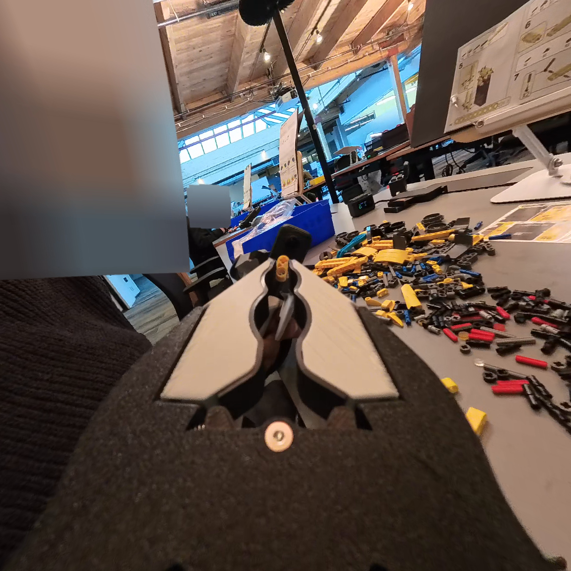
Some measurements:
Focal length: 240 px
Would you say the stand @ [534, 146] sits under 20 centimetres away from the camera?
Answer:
no
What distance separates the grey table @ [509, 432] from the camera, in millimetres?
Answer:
143 millimetres
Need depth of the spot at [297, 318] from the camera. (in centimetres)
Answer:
11.4 centimetres
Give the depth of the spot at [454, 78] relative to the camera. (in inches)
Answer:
16.9 inches
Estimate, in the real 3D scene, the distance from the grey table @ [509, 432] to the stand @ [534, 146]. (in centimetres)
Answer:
50.5 centimetres
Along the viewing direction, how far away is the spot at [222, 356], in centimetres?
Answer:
7.5 centimetres
